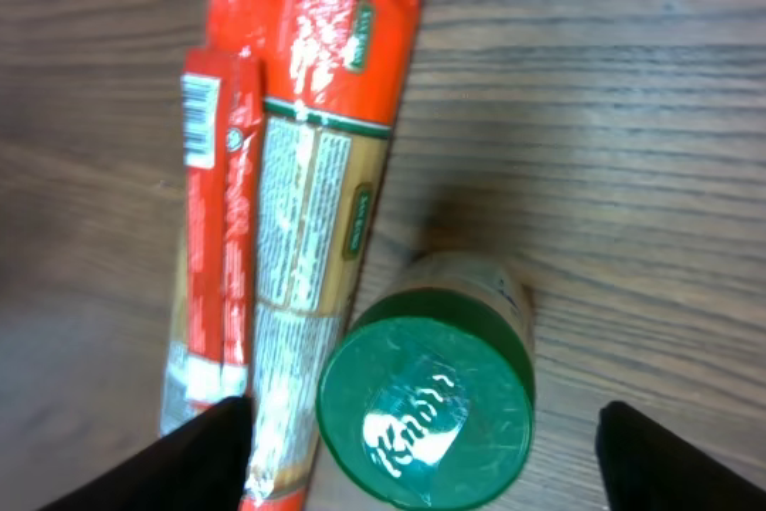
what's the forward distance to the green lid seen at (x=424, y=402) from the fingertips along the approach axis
approximately 3.0 cm
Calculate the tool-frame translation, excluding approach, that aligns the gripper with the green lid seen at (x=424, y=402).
left 0.1 cm, down 2.2 cm
